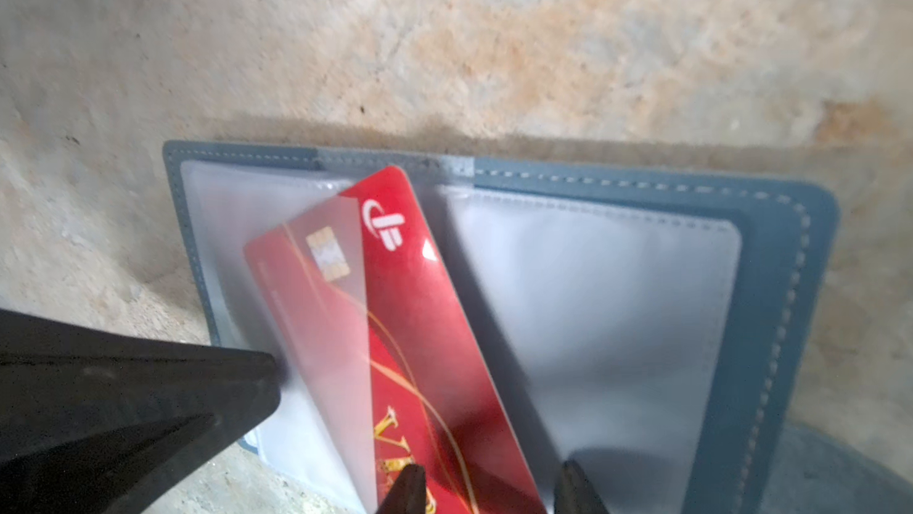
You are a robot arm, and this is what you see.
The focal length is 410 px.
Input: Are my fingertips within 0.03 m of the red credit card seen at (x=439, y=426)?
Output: yes
